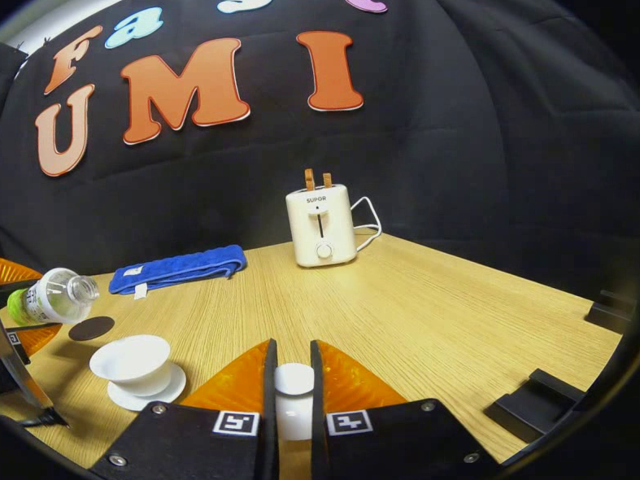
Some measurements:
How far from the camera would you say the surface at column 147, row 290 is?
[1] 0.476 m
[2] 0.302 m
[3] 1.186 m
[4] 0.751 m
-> 1
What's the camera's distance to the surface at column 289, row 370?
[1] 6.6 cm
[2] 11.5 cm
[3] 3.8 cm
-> 2
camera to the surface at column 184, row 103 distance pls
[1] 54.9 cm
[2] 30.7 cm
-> 1
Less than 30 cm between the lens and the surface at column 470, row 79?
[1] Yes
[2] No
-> 2
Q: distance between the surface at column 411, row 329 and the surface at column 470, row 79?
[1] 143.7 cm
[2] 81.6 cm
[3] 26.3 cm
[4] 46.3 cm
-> 2
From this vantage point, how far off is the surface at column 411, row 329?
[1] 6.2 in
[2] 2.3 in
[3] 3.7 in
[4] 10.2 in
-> 4
